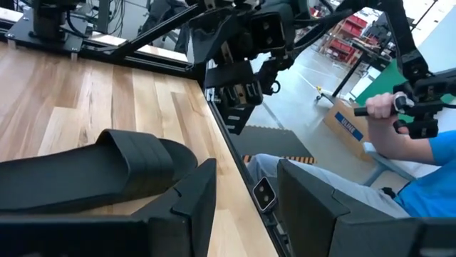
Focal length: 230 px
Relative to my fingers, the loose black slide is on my left.
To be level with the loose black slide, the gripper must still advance 16.4 centimeters.
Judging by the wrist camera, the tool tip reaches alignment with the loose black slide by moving down.
